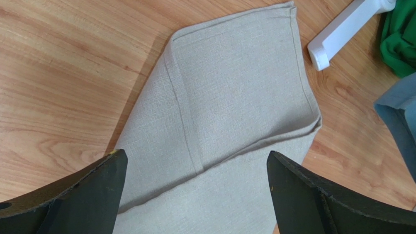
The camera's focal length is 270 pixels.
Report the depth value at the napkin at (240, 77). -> Around 29.8 centimeters
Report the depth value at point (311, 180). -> Around 9.9 centimeters
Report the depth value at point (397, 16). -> Around 40.5 centimeters
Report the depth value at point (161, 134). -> Around 24.8 centimeters
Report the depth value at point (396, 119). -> Around 36.3 centimeters
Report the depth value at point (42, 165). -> Around 20.3 centimeters
